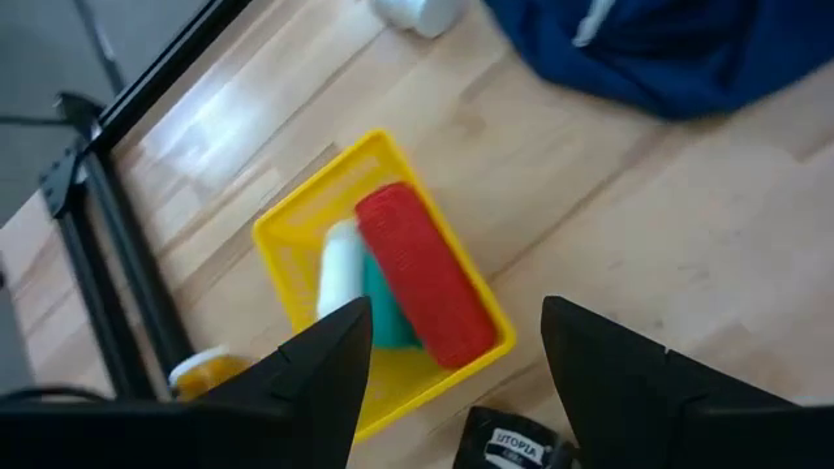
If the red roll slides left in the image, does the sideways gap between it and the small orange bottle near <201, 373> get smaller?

yes

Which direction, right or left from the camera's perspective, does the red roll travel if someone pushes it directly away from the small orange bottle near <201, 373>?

right

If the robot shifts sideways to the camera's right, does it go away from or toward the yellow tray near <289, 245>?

away from

